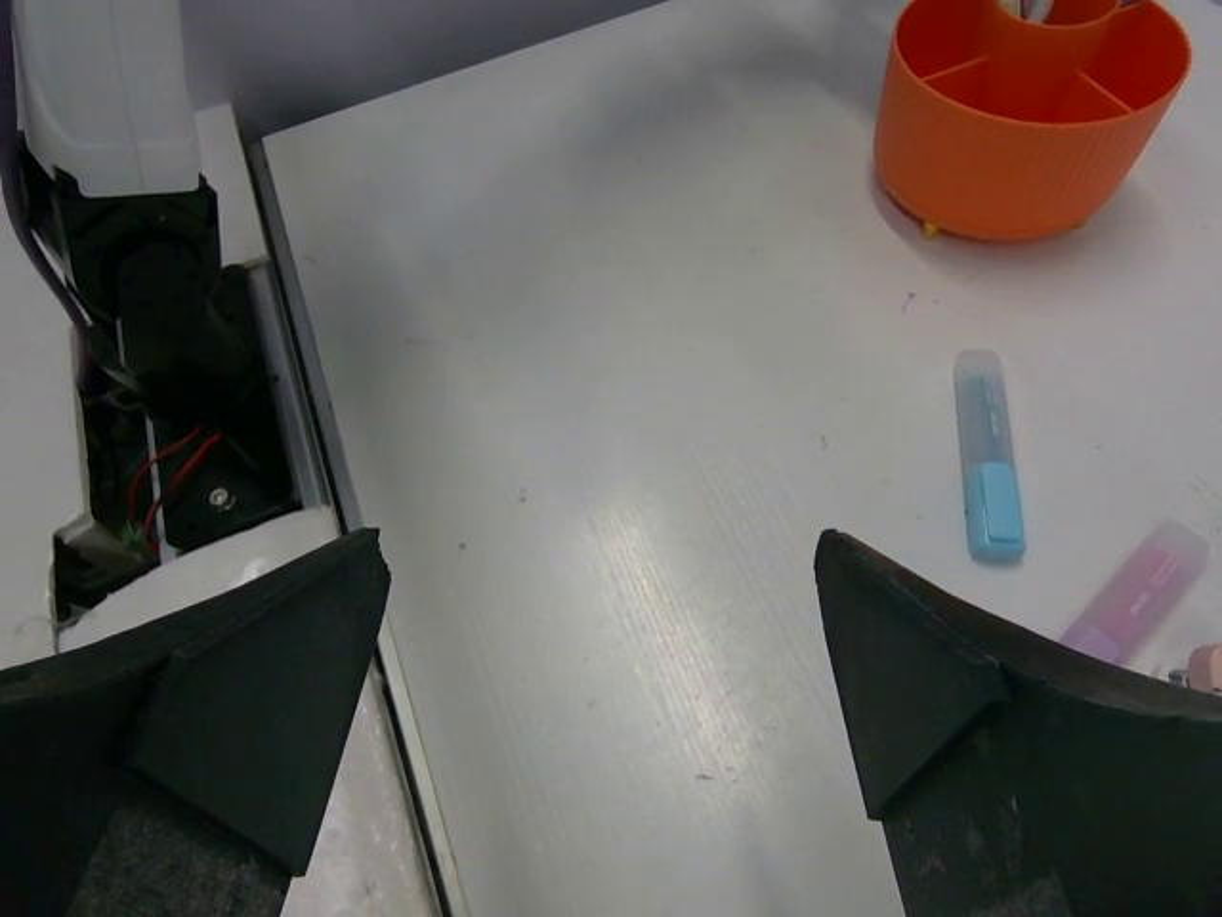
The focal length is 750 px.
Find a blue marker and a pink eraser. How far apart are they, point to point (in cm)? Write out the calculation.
Blue marker: pixel (986, 447), depth: about 37.1 cm
Pink eraser: pixel (1152, 581), depth: about 33.2 cm
Gap in the image plane: about 8.3 cm
Depth gap = 37.1 - 33.2 = 3.9 cm
Total distance = sqrt(gap in the image plane^2 + depth gap^2) = sqrt(8.3^2 + 3.9^2) = 9.2 cm
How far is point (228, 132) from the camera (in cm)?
57.2
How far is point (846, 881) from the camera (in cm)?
29.1
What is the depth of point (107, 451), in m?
0.43
